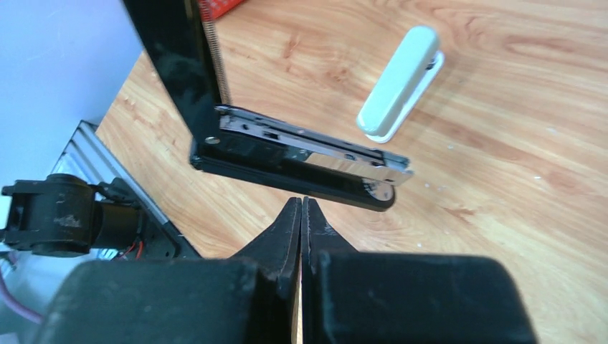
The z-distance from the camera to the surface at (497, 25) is 284 millimeters.
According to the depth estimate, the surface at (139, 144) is 503 millimeters from the camera.
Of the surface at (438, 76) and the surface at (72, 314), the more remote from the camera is the surface at (438, 76).
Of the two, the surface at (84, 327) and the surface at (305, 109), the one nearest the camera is the surface at (84, 327).
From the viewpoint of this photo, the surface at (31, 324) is 514 millimeters away.
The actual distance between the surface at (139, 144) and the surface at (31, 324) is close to 356 millimeters.
